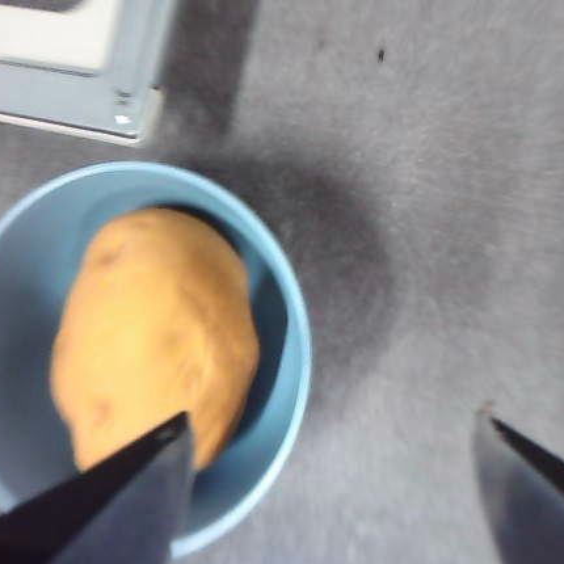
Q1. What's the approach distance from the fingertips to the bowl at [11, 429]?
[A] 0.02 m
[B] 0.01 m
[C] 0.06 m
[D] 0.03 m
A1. [C]

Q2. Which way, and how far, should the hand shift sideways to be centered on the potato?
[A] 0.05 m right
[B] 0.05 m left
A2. [B]

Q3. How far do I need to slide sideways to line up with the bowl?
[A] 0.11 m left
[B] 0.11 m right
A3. [A]

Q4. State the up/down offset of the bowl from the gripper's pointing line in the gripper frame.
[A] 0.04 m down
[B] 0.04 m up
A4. [A]

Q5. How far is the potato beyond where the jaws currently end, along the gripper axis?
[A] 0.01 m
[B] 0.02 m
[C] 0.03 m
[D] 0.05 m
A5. [D]

